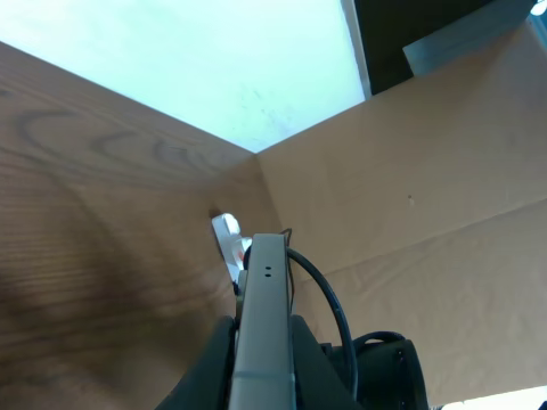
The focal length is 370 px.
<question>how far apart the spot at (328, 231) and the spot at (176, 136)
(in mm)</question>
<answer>523</answer>
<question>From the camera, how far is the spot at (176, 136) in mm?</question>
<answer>697</answer>
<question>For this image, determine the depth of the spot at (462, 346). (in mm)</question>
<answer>924</answer>
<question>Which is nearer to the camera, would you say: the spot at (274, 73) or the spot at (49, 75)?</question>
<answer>spot at (49, 75)</answer>
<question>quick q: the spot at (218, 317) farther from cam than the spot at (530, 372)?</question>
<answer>nope</answer>
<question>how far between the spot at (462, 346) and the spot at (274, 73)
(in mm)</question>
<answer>793</answer>
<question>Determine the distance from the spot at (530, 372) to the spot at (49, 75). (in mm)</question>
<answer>1121</answer>
